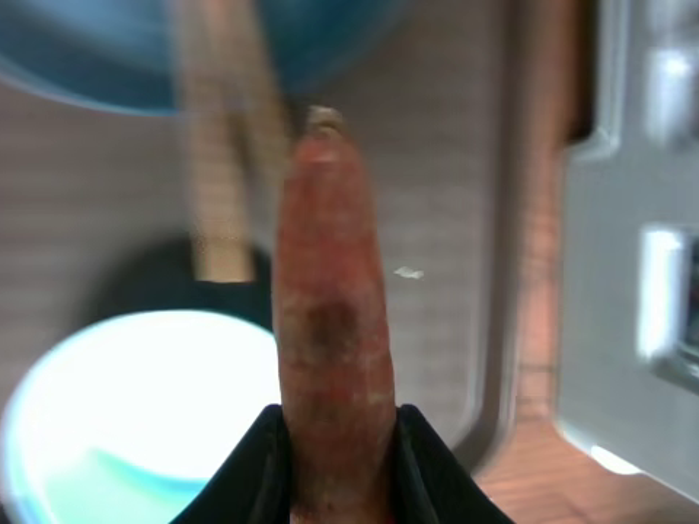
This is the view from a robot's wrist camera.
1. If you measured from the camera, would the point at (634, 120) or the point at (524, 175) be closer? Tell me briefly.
Closer: the point at (634, 120)
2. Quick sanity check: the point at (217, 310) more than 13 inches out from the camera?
No.
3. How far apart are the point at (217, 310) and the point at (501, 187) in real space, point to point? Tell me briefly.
roughly 6.1 inches
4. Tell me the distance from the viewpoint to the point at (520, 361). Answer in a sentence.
The depth is 10.5 inches.
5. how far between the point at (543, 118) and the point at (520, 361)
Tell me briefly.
Straight line: 5.2 inches.
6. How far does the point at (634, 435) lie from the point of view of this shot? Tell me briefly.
Looks like 8.7 inches.
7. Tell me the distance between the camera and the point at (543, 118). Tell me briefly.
Depth: 9.6 inches.
